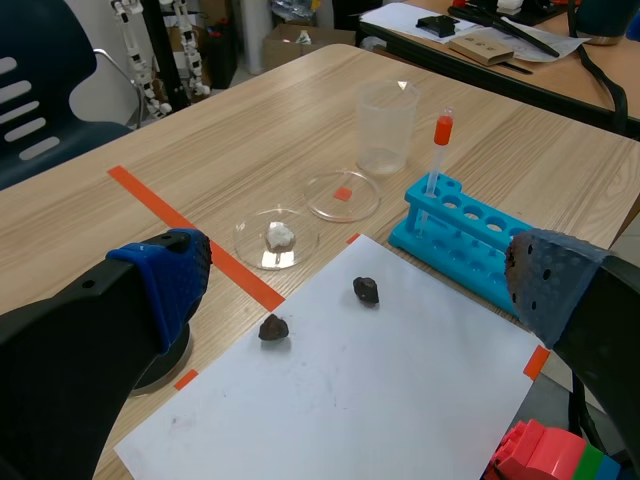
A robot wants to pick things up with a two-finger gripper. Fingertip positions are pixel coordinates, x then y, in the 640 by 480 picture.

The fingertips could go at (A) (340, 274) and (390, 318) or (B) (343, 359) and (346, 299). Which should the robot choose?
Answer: A

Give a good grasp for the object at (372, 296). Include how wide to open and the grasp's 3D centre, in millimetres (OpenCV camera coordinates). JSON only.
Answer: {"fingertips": [[340, 291], [389, 298]], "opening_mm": 46, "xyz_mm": [39, 45, 375]}

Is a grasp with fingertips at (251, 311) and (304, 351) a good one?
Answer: Yes

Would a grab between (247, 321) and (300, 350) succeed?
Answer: Yes

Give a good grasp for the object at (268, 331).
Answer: [[246, 339], [300, 328]]

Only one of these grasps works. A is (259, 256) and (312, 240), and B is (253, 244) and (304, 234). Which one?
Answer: B

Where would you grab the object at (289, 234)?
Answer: [[252, 241], [305, 233]]

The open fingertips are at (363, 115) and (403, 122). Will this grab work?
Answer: No

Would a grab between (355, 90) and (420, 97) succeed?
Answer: No

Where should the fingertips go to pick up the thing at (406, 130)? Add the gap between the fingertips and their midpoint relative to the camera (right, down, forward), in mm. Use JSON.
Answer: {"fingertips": [[348, 112], [422, 119]], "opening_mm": 90, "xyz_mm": [76, -162, 483]}

